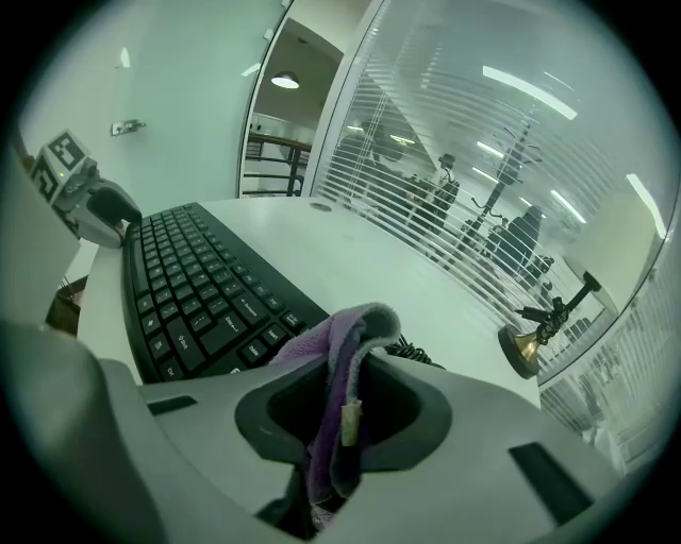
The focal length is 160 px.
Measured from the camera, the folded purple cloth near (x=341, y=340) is 9.1 centimetres away.
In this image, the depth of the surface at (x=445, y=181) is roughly 33.1 centimetres.
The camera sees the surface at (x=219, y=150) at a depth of 80.2 centimetres.
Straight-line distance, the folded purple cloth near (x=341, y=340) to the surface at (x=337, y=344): 0.3 centimetres.
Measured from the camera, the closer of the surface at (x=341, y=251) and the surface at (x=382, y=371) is the surface at (x=382, y=371).
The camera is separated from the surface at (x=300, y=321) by 13.1 centimetres.
